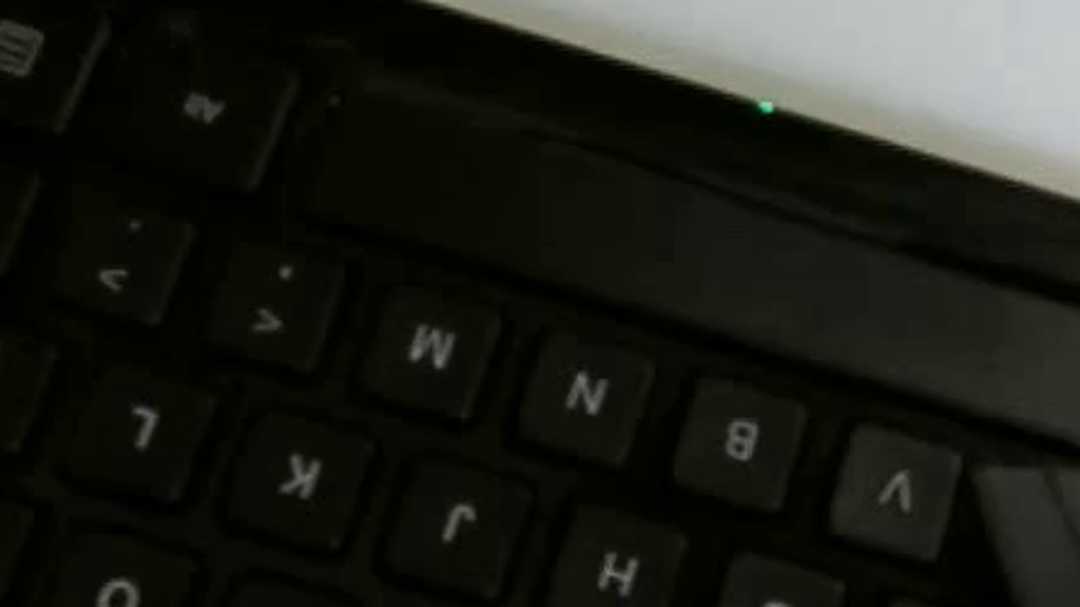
Input: Estimate how far from the lens the keycap seen at (x=294, y=481) is.
A) 6.5 centimetres
B) 20.4 centimetres
C) 13.9 centimetres
D) 9.5 centimetres
Output: B
Input: Do you know how wide the keycap seen at (x=294, y=481) is?
Output: 1.4 centimetres.
Input: Distance, the keycap seen at (x=294, y=481) to the computer keyboard seen at (x=450, y=535)?
Output: 1.9 centimetres.
